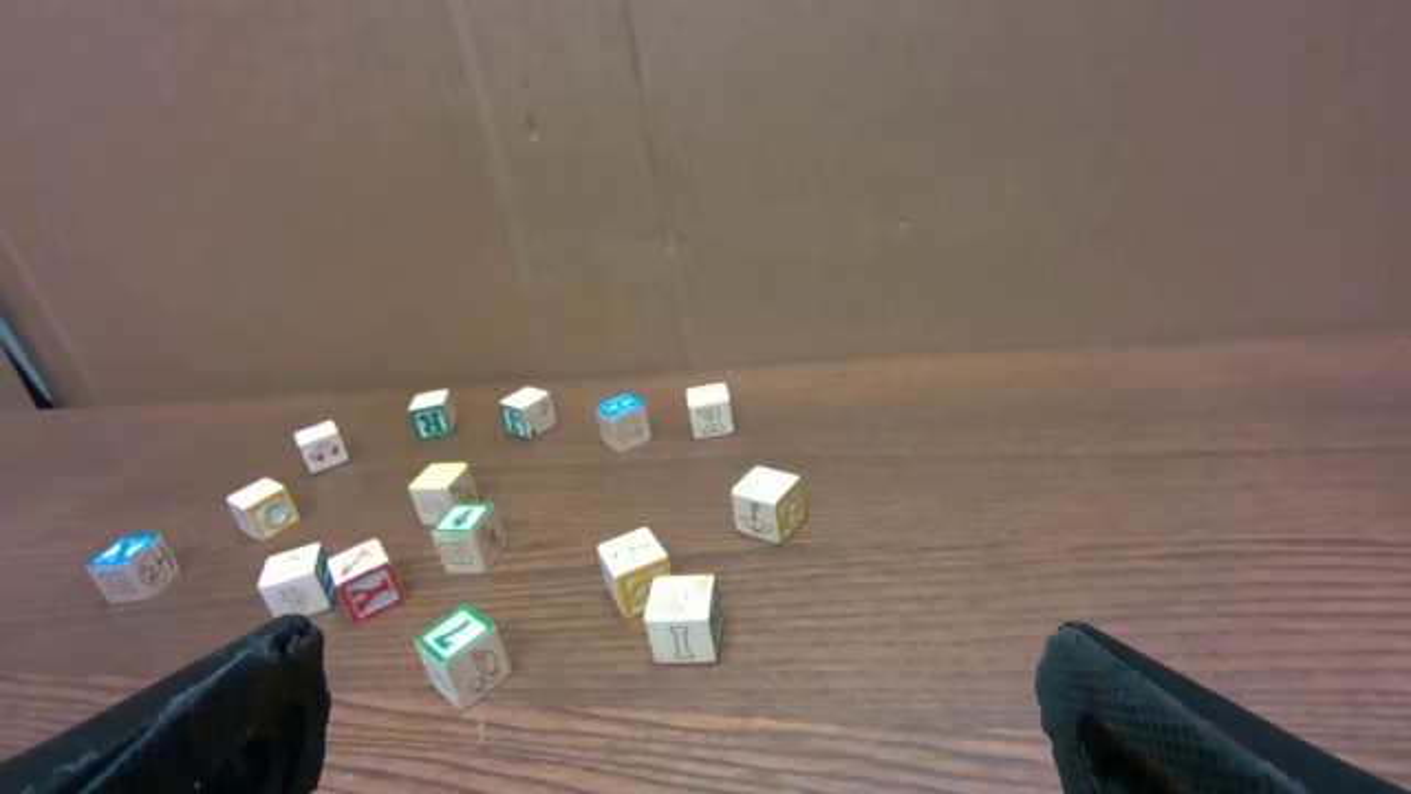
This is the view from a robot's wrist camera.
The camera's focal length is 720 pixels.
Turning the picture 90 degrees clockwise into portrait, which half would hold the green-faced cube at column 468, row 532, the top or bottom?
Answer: top
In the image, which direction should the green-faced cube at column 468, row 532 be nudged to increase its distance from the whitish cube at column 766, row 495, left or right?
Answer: left
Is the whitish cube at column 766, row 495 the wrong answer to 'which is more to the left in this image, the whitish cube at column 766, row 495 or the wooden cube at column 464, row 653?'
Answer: yes
